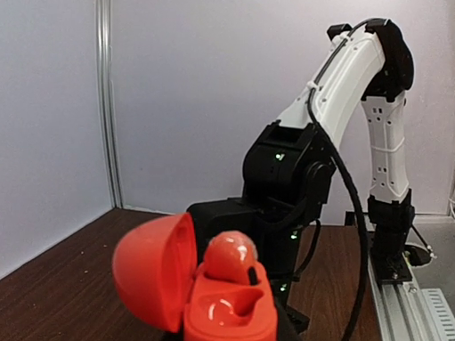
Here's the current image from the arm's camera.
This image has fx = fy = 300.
Any idea how wide the earbud is in m?
0.014m.
